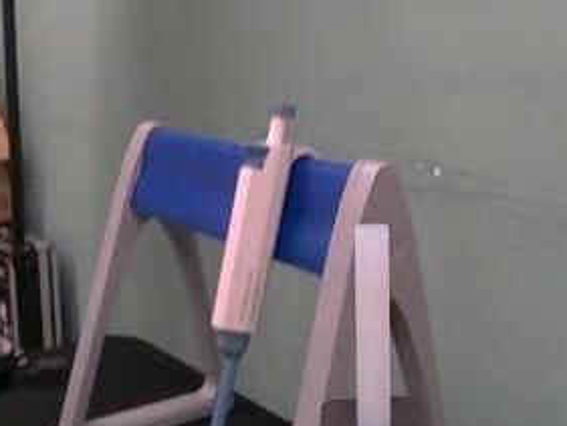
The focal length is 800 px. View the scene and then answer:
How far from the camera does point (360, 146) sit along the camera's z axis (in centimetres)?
98.5

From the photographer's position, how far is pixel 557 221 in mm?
777

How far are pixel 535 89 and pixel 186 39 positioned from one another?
0.66 meters

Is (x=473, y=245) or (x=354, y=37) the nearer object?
(x=473, y=245)

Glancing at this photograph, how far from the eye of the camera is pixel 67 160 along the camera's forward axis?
169.7cm

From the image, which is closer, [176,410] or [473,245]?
[176,410]

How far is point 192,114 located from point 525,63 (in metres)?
0.64

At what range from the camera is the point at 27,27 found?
1776mm

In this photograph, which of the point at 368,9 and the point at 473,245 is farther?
the point at 368,9

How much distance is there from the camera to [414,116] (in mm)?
906

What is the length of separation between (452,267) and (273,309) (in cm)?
35.0

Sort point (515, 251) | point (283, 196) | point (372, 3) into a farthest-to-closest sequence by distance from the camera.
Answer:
point (372, 3) > point (515, 251) > point (283, 196)

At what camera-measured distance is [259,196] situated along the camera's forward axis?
1.613 ft

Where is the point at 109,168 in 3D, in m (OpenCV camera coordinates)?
(-0.332, -0.087, 1.546)

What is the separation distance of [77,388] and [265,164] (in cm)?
29.4

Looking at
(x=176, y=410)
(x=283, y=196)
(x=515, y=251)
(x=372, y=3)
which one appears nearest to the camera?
(x=283, y=196)

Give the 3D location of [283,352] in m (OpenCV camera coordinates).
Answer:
(0.001, 0.197, 1.162)

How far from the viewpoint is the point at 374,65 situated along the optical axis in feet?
3.10

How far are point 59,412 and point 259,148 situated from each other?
39.4 centimetres

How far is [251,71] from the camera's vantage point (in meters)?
1.14

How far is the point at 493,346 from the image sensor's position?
86.6cm

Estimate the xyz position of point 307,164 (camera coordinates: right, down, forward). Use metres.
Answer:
(0.016, -0.031, 0.501)

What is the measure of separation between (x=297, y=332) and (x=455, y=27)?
0.49 metres
